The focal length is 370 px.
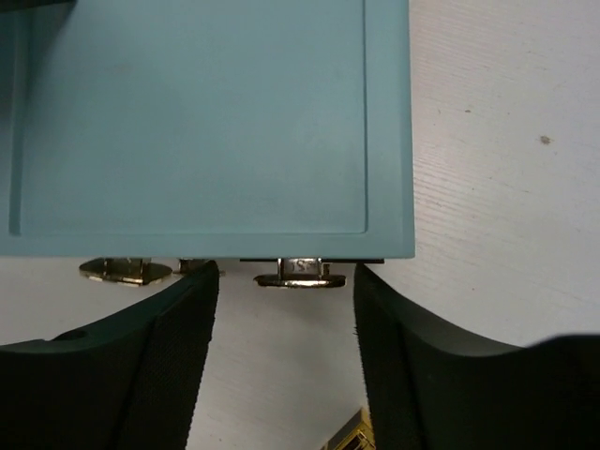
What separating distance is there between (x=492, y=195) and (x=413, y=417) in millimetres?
224

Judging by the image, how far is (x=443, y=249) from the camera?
256mm

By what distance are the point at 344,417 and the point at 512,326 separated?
13.2cm

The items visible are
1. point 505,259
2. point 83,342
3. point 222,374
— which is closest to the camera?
point 83,342

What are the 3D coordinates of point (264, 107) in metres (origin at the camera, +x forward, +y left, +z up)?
(0.128, 0.012, 0.043)

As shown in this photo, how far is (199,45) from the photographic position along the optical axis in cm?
13.3

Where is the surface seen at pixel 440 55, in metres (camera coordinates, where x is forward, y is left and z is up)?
(0.264, -0.101, 0.127)

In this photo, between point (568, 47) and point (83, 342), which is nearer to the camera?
point (83, 342)

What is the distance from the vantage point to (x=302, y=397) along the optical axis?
0.865 feet

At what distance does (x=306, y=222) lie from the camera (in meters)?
0.123

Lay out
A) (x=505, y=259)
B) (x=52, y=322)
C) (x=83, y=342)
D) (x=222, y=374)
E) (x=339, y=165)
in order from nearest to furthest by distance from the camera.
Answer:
(x=83, y=342)
(x=339, y=165)
(x=505, y=259)
(x=222, y=374)
(x=52, y=322)

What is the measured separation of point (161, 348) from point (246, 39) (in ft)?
0.350

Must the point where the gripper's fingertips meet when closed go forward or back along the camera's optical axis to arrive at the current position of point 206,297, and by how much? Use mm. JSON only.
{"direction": "back", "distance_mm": 20}

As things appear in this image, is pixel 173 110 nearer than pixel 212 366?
Yes

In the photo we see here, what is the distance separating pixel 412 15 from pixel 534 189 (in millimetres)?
154

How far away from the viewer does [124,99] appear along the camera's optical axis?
13.5cm

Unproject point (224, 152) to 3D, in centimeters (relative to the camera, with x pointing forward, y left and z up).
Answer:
(12.8, 2.6, 2.7)

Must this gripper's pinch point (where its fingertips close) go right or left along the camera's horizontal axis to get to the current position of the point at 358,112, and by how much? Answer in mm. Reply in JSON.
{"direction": "right", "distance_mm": 26}

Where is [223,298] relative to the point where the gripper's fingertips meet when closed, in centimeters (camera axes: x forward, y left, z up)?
(12.7, 5.1, -3.5)

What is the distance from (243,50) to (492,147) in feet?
0.654

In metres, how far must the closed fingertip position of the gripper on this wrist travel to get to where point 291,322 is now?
0.129

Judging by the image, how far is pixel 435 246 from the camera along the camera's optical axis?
0.844ft

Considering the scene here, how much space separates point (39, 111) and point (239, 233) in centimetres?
9.4

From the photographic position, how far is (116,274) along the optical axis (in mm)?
164

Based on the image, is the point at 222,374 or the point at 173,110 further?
the point at 222,374

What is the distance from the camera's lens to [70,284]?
0.966ft

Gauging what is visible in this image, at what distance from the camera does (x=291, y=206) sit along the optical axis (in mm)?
124
